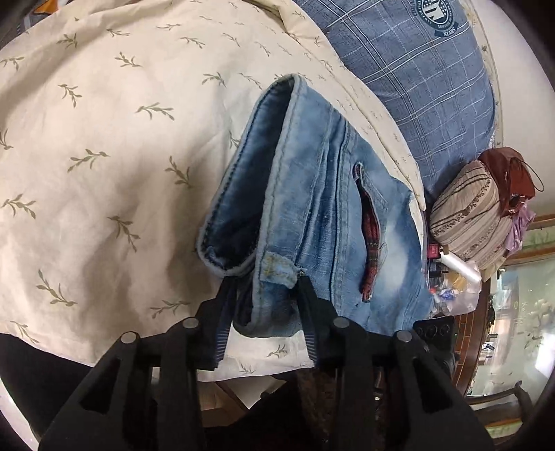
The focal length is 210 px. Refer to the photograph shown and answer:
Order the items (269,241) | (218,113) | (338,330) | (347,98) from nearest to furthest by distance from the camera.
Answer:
(338,330) → (269,241) → (218,113) → (347,98)

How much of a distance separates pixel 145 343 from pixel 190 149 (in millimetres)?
119

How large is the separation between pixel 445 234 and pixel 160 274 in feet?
2.75

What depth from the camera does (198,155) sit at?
0.443 feet

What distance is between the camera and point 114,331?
0.305ft

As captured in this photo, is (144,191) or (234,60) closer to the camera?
(144,191)

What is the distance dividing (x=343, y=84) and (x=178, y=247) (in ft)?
1.22

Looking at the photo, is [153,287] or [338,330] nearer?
[338,330]

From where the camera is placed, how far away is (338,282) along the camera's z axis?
0.445ft

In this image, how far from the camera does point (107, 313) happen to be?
9.2cm

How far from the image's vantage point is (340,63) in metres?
0.31

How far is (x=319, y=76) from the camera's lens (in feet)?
0.85

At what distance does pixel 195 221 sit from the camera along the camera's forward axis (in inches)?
5.24

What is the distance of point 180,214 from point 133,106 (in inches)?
3.35

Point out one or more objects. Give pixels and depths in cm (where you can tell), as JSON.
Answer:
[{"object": "pants", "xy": [312, 208]}, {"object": "leaf-printed bedsheet", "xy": [104, 156], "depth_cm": 9.6}]

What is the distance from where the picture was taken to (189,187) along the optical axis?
0.430 ft

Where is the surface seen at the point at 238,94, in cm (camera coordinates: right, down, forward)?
(-2.6, -11.6, 15.9)

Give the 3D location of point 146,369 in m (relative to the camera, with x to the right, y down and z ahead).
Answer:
(-0.048, 0.055, 0.060)
